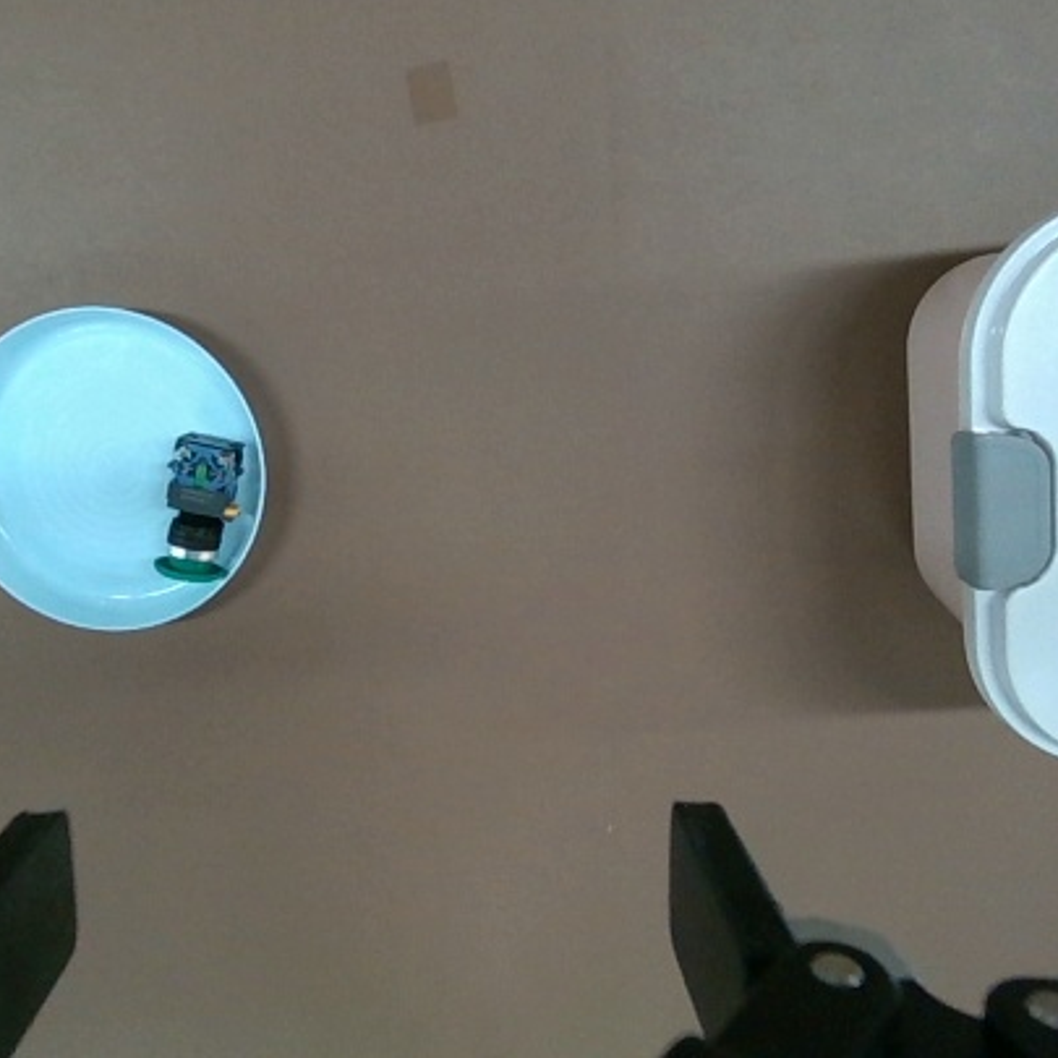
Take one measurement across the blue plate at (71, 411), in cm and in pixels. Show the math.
Real span ≈ 18.3 cm
Edges: (104, 309), (104, 628)
Span in pixels = 628 − 309 = 319 px
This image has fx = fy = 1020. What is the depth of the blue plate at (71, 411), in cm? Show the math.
Depth = focal length × real span ÷ span in pixels = 1020 × 18.3 ÷ 319 = 58.5 cm
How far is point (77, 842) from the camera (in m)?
0.627
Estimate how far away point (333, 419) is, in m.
0.573
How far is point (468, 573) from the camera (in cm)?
58.4
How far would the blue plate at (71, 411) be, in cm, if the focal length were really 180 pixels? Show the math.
Depth = focal length × real span ÷ span in pixels = 180 × 18.3 ÷ 319 = 10.3 cm
